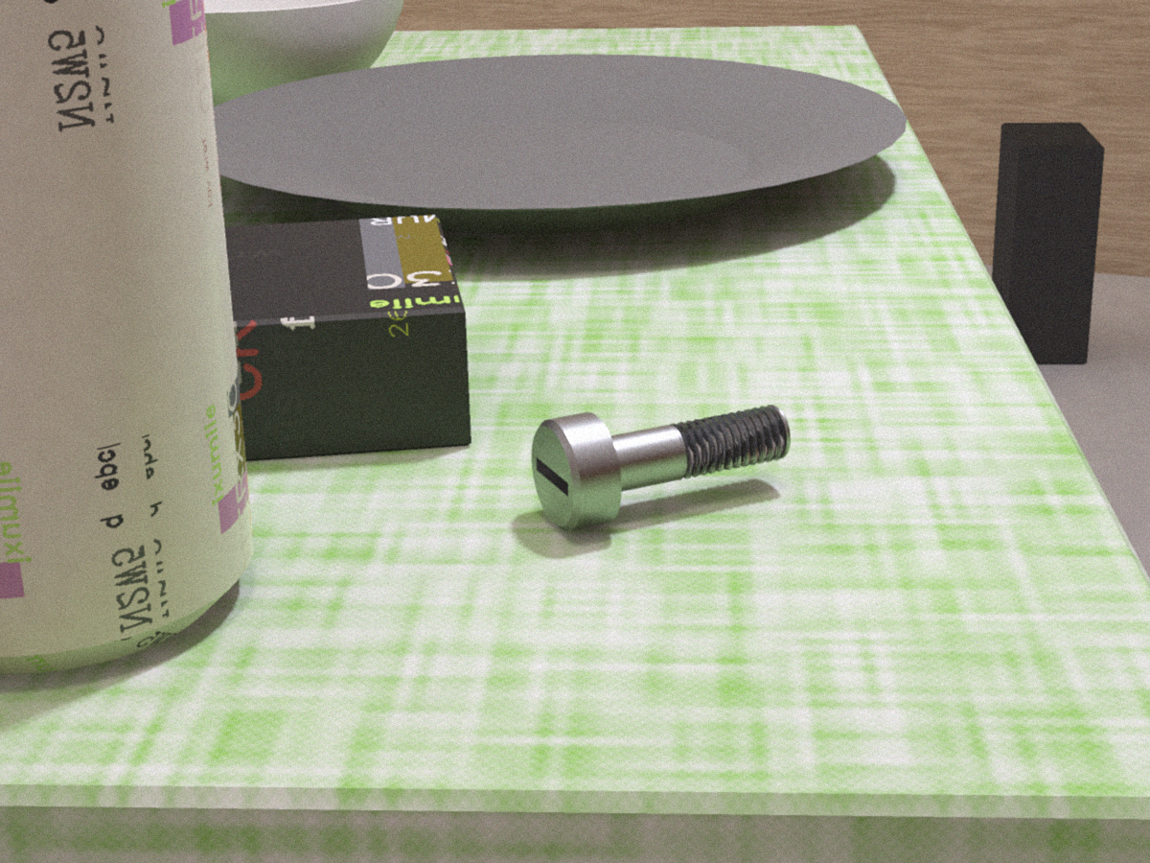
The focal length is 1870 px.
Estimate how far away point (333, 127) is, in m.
0.574
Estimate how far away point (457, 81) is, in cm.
61.6
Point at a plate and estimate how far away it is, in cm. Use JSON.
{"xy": [550, 138], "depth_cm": 57.7}
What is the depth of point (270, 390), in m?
0.341
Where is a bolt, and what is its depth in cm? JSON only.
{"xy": [616, 464], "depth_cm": 30.6}
